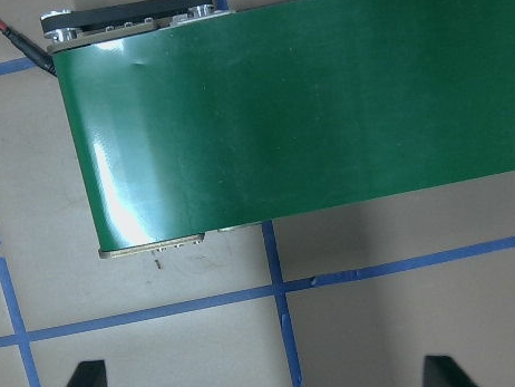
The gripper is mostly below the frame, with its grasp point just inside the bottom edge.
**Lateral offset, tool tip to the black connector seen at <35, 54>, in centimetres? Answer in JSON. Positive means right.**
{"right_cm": -16.8}

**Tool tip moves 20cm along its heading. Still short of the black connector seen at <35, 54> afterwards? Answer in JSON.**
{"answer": true}

